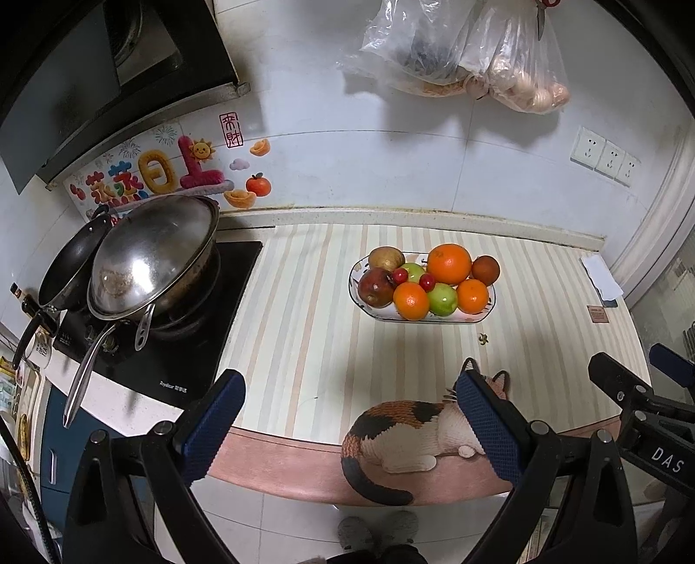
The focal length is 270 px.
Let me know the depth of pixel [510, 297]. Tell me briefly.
Approximately 47.3 cm.
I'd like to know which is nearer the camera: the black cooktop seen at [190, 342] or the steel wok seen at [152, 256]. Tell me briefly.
Pretty sure it's the steel wok.
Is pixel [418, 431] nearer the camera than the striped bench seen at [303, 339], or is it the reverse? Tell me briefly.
Pixel [418, 431] is closest.
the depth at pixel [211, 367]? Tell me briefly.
It's about 41.0 cm away.
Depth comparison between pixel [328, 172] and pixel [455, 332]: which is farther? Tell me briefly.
Pixel [328, 172], I'd say.
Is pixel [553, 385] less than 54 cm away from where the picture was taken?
Yes
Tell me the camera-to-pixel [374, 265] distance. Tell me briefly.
Depth: 46.9 cm.
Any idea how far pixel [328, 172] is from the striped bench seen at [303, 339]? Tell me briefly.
34.3 cm or so.
